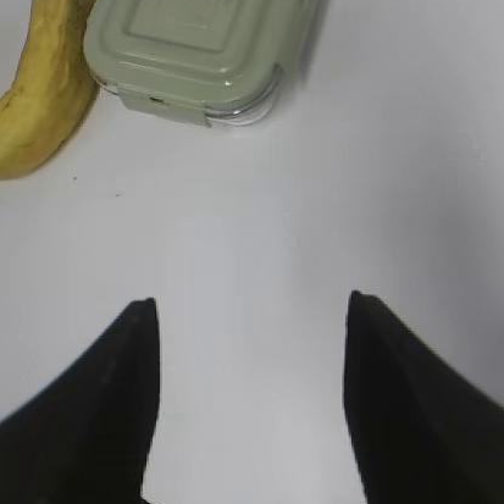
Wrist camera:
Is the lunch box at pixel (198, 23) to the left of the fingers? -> Yes
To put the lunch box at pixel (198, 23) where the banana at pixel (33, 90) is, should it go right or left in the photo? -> Left
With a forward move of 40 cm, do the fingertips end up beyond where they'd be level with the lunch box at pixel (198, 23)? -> Yes
